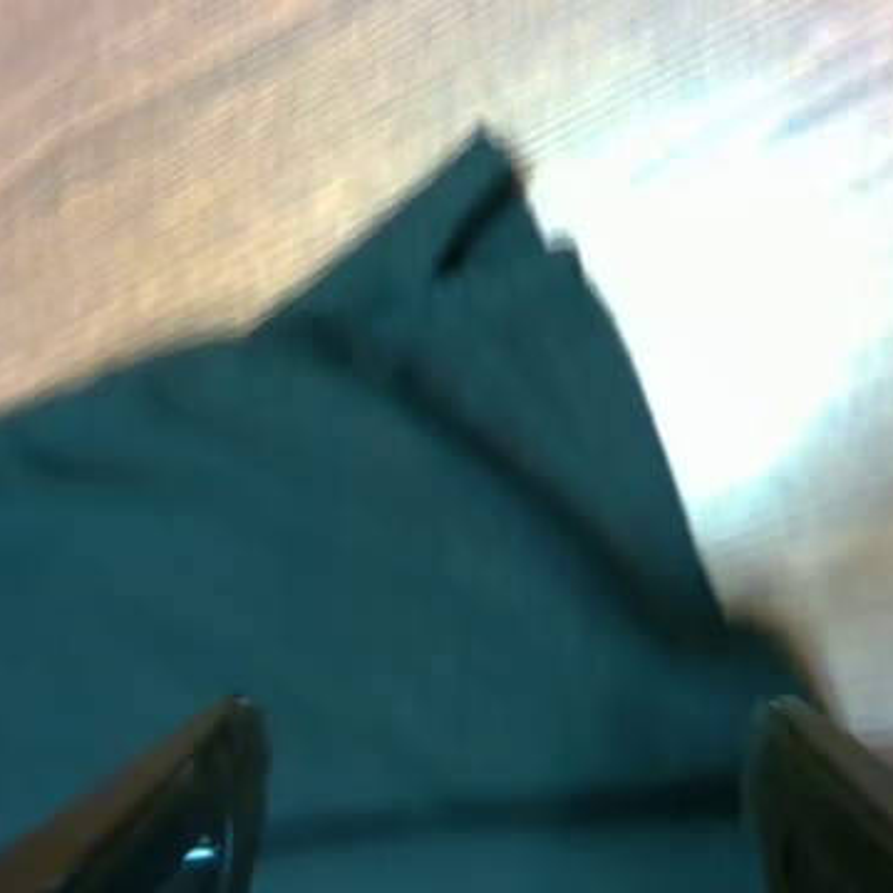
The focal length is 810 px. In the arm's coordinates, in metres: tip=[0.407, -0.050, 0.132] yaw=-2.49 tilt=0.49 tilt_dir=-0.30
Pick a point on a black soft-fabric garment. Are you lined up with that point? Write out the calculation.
Black soft-fabric garment: at (331, 519)
Where the gripper would land: (650, 550)
Offset right in the picture ≈ -0.102 m
Offset up in the picture ≈ 0.003 m
Picture right, in the arm's axes = (cos(yaw), sin(yaw)) = (cos(-2.49), sin(-2.49)) = (-0.795, -0.606)
Picture up, in the arm's axes = (-sin(yaw), cos(yaw)) = (0.606, -0.795)
Move = offset right × picture right + offset up × picture up = -0.102 × (-0.795, -0.606) + 0.003 × (0.606, -0.795) = (0.083, 0.059) m
Target = tip + move = (0.407, -0.050) + (0.083, 0.059) = (0.490, 0.009) m
Length of the move = √(0.083² + 0.059²) = 0.102 m
Lined up (within 0.02 m)? 0.102 ≥ 0.02, so no
